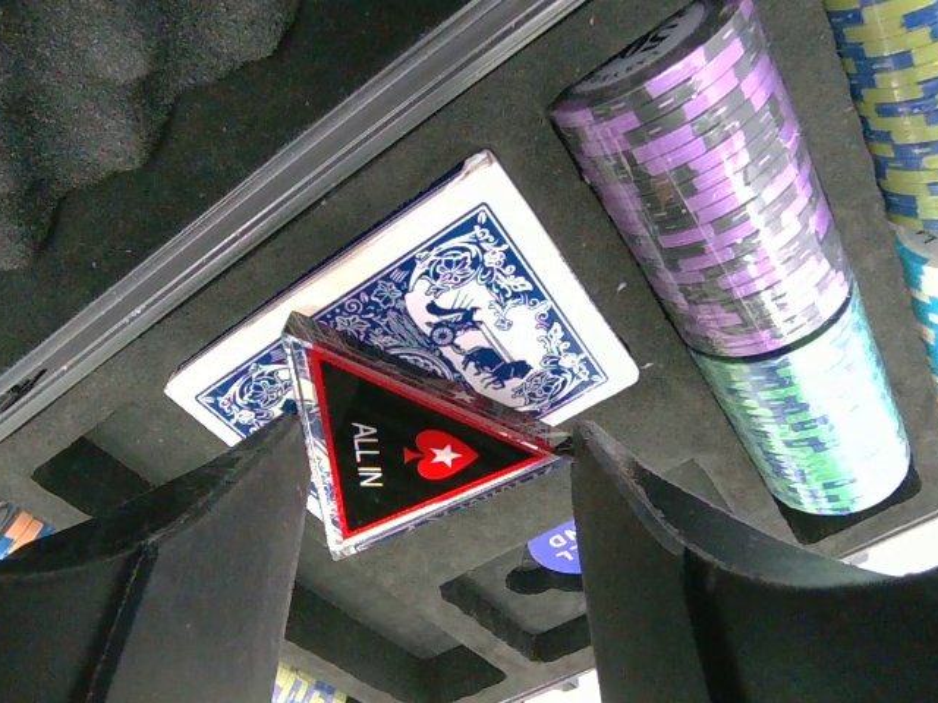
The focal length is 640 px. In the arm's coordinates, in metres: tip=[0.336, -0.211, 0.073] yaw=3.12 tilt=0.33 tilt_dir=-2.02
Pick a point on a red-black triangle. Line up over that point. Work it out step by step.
Red-black triangle: at (377, 410)
Going straight down, the gripper lands at: (440, 431)
Gap right in the image ≈ -0.014 m
Gap up in the image ≈ 0.011 m
Image right, in the arm's axes = (cos(yaw), sin(yaw)) = (cos(3.12), sin(3.12)) = (-1.000, 0.022)
Image up, in the arm's axes = (-sin(yaw), cos(yaw)) = (-0.022, -1.000)
Move = gap right · image right + gap up · image up = -0.014 · (-1.000, 0.022) + 0.011 · (-0.022, -1.000) = (0.014, -0.011) m
Target = tip + move = (0.336, -0.211) + (0.014, -0.011) = (0.350, -0.222) m
Length of the move = √(0.014² + (-0.011)²) = 0.018 m
Lined up to begin with (within 0.02 m)? 0.018 < 0.02, so yes
